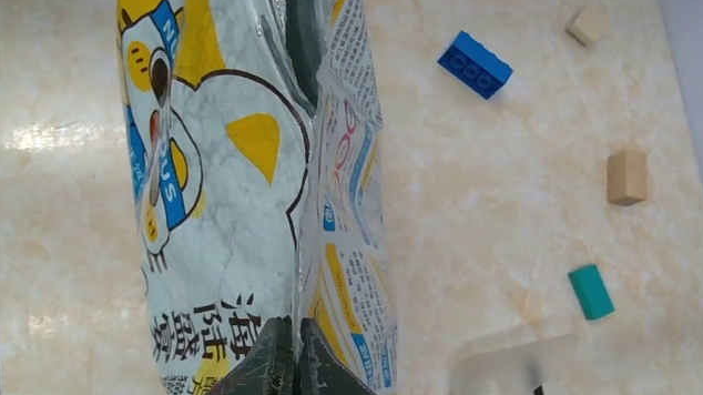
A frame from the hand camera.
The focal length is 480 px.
Question: Does the blue brick at pixel x=472, y=63 stretch wider than 6.9 cm?
Answer: nope

Question: Can you estimate how long the blue brick at pixel x=472, y=63 is in cm? Just the number.
Answer: 6.2

Question: camera to the teal block at pixel x=587, y=282 distance pls
[cm] Just the number.
Answer: 45.9

Question: please estimate depth for the blue brick at pixel x=472, y=63
[cm] Just the number.
Answer: 45.4

